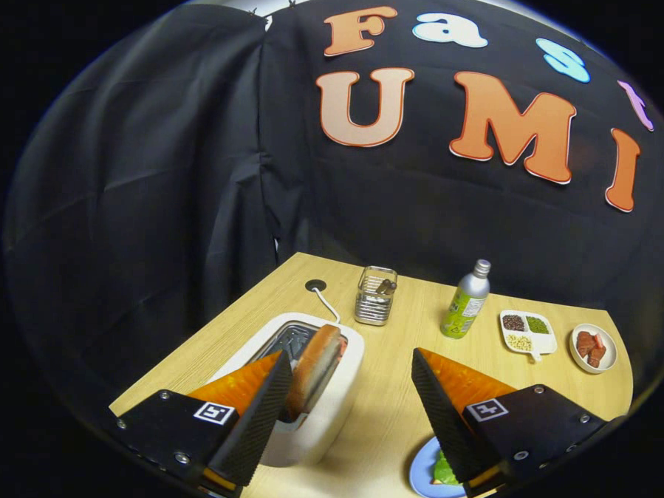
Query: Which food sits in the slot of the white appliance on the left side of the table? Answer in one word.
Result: Bread
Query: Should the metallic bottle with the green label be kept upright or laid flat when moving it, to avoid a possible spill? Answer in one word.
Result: Upright
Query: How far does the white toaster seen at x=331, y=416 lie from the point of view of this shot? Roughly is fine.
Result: about 0.16 meters
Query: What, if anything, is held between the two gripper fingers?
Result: Nothing
